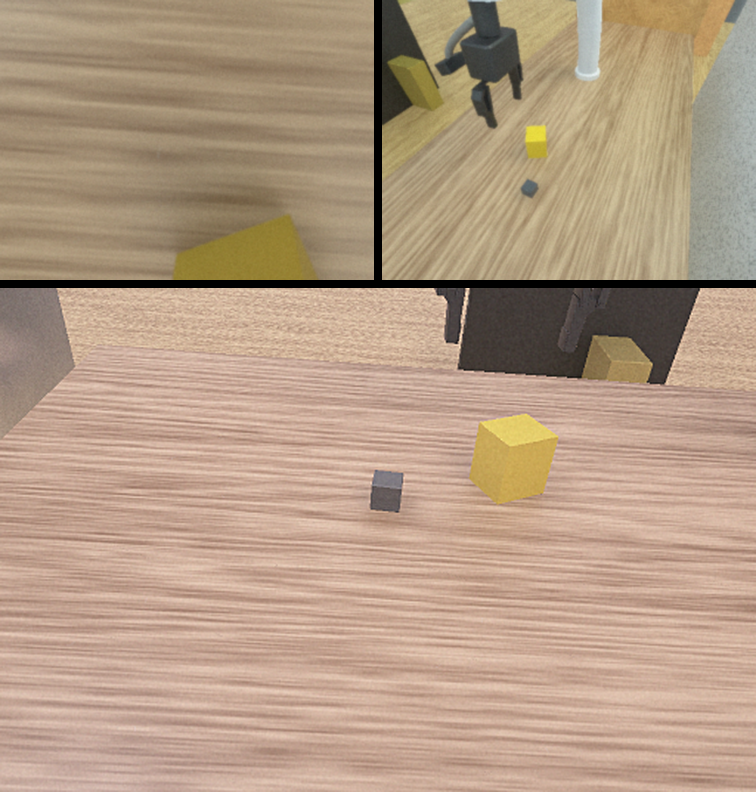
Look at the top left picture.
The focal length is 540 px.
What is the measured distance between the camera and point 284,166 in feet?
0.701

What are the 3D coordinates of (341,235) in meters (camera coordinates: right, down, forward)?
(0.065, 0.040, 0.224)

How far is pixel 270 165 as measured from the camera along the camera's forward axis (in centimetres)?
21.4

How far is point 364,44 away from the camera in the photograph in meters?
0.192

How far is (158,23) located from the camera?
0.194m

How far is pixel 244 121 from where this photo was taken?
0.680 feet

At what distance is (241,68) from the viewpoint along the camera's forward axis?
19.9cm

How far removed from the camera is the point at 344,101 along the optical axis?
0.201 m

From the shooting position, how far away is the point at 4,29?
199 mm

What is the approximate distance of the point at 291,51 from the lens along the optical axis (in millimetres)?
195
